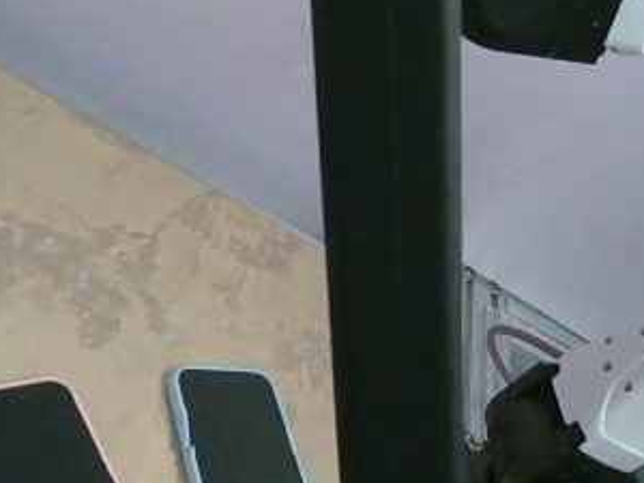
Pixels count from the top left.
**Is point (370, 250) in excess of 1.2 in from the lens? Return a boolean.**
True

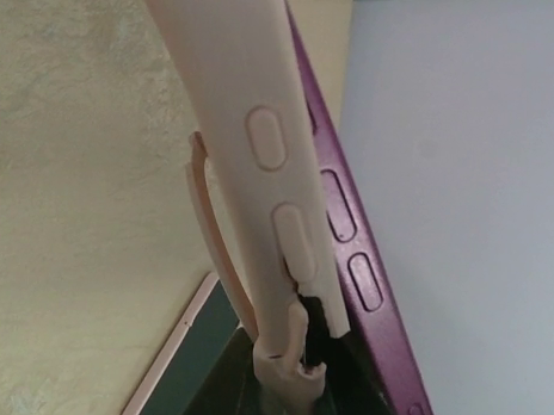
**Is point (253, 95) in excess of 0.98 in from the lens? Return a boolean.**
True

